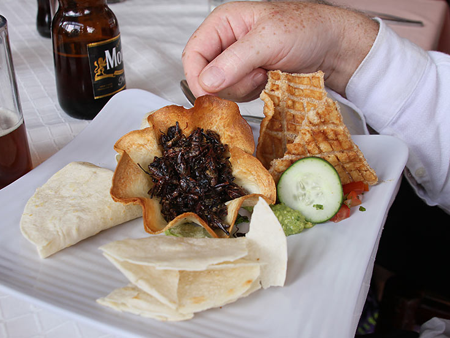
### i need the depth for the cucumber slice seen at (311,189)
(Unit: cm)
About 47.7 centimetres.

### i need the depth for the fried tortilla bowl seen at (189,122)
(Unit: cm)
About 51.7 centimetres.

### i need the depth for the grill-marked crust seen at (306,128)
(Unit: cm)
About 50.2 centimetres.

